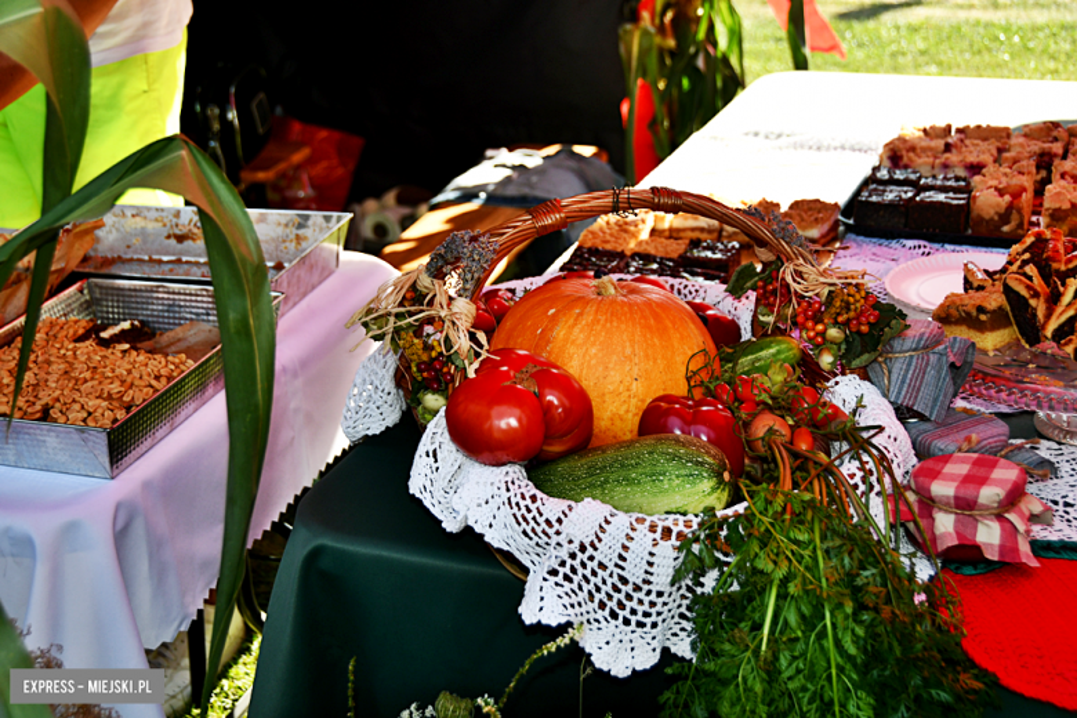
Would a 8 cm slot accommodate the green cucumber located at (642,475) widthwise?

Yes.

